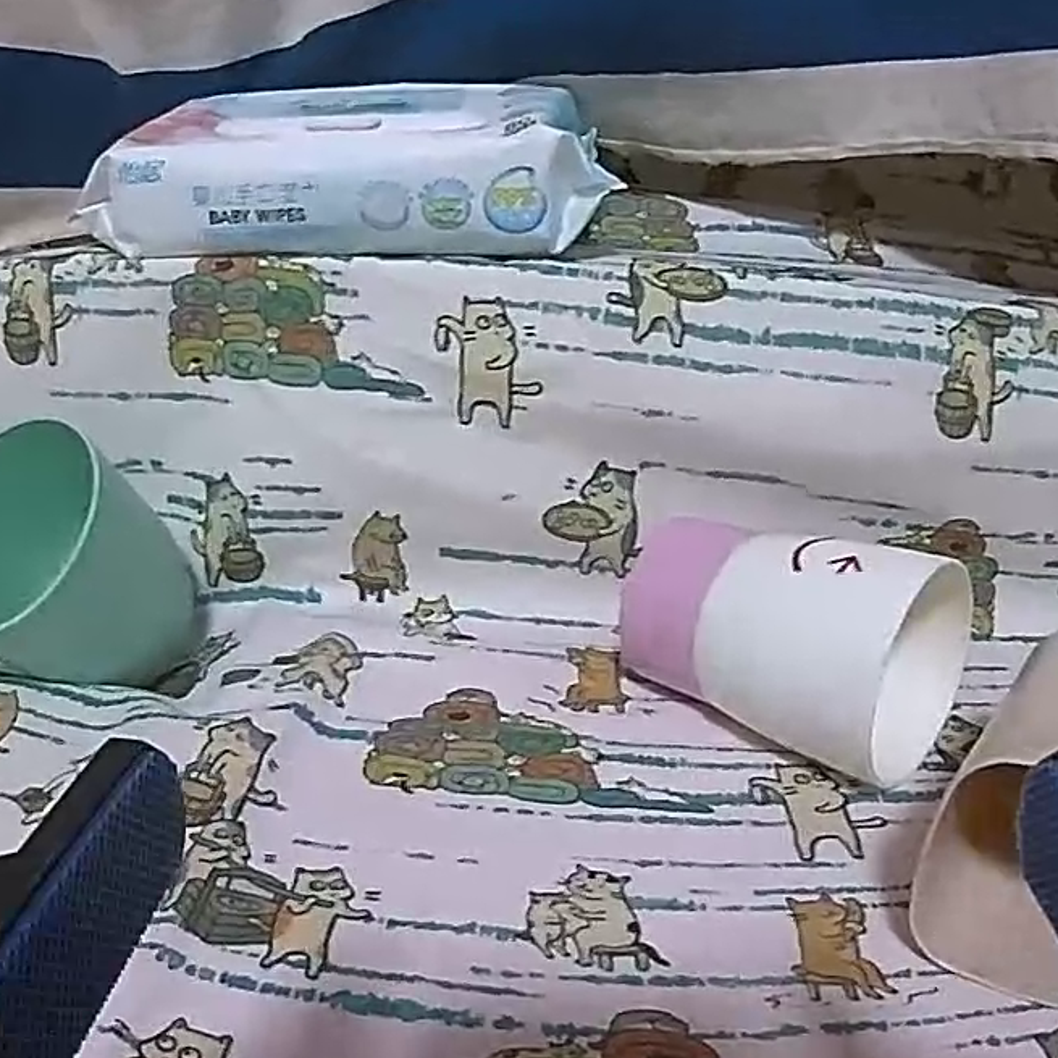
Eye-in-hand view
Starting at the middle of the photo, does the path to the pink-and-white cup @ x=827, y=648 head away from or towards the right border?
Towards.

Which thirds line would the green cup @ x=100, y=604 have to cross the centre of the frame to reach: left or right?
Right.

Which would survive longer if the image were gradually cropped from the right: the pink-and-white cup @ x=827, y=648 or the green cup @ x=100, y=604?
The green cup.

